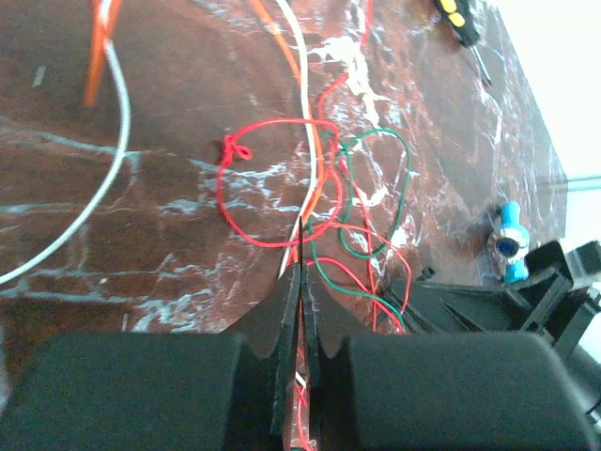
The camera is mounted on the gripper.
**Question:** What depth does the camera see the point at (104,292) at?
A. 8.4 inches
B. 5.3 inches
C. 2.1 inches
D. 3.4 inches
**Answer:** B

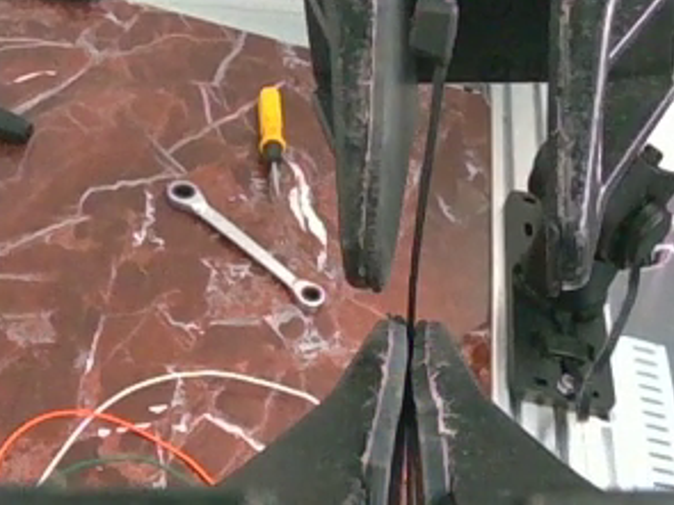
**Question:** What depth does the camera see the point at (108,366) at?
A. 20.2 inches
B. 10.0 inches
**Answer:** A

